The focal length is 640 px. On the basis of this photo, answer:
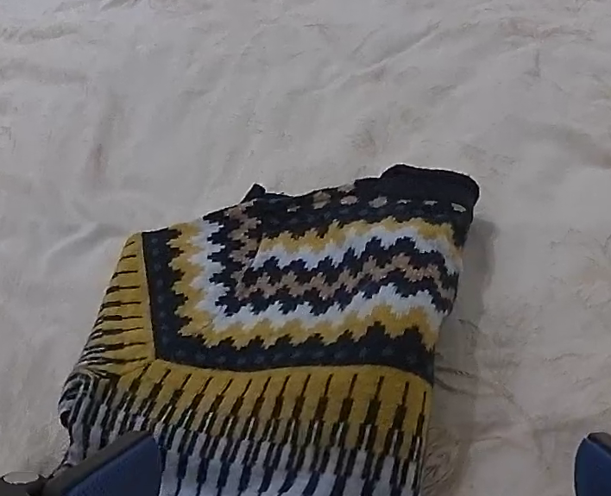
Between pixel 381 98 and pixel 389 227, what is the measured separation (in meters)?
0.19

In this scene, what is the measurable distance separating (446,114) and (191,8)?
36.7 cm

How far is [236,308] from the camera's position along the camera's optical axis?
0.36m

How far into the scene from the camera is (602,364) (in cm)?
32.2

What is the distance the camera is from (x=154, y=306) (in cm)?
38.1

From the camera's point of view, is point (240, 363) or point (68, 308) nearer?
point (240, 363)

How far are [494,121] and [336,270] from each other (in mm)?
204

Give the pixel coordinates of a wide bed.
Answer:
[537, 28]

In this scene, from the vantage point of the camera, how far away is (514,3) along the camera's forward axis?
23.13 inches

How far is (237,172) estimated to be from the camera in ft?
1.65

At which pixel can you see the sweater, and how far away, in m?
(277,364), 0.328 m

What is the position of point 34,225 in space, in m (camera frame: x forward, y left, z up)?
(0.512, 0.228, 0.022)

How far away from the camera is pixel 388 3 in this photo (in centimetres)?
63.0

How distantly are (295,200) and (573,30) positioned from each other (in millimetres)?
326

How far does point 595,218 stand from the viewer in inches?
15.43

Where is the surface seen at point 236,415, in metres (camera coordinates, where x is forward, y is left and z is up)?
(0.311, 0.035, -0.082)

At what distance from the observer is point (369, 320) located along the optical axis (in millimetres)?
327

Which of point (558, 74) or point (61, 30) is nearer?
point (558, 74)
